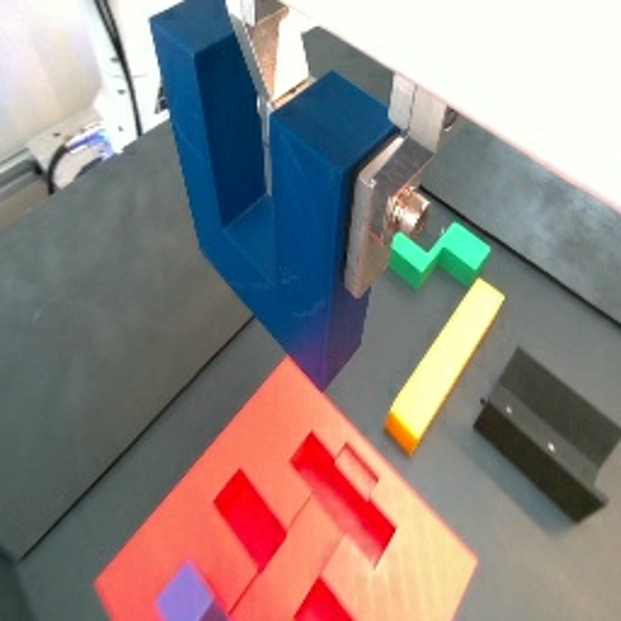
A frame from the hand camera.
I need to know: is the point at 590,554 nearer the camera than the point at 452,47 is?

No.

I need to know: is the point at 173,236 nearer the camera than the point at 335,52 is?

Yes.

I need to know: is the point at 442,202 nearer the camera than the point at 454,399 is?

No.

